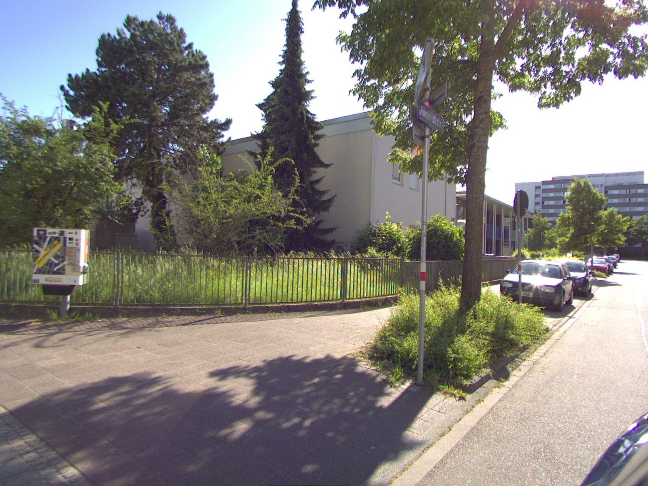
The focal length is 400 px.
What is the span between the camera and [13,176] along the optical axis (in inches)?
444

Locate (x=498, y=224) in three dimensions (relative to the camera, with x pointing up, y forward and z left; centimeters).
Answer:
(208, 4764, -2031)

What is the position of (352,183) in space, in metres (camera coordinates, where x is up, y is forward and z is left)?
(2.98, 20.87, -1.49)

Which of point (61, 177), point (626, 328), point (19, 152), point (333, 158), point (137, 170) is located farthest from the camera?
point (137, 170)

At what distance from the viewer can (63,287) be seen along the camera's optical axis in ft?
24.5

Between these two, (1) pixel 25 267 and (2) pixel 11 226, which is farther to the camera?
(2) pixel 11 226

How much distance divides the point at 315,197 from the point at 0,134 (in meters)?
11.7

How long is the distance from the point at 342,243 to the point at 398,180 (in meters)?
5.19

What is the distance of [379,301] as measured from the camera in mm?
10789

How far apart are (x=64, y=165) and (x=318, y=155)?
33.9 feet

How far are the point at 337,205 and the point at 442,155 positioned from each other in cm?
1337

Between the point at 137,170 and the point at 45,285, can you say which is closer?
the point at 45,285

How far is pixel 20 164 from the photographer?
1299 centimetres

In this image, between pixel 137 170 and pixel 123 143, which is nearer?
pixel 123 143

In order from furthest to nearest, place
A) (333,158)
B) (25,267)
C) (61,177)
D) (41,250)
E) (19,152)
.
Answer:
(333,158), (61,177), (19,152), (25,267), (41,250)

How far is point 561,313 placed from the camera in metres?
11.4

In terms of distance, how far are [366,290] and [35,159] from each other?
1054cm

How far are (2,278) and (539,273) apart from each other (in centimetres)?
1564

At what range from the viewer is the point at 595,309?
13.1 metres

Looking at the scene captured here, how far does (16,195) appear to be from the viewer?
10.5m

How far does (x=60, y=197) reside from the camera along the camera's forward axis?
13088 millimetres

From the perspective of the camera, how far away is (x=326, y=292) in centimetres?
1021

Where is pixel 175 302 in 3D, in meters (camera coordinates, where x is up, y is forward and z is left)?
(-1.19, 8.26, 3.08)
